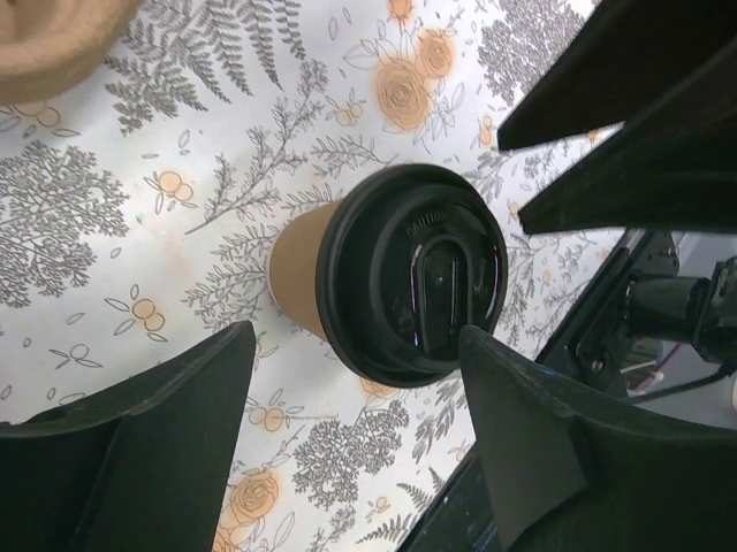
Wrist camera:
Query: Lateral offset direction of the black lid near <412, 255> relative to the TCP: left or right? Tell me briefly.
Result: Looks like right.
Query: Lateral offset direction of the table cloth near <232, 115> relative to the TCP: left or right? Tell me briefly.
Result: Looks like left.
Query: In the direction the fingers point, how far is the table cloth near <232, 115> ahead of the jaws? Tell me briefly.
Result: About 12.7 cm, forward only.
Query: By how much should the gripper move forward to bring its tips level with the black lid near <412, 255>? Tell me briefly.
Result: Approximately 2.9 cm.
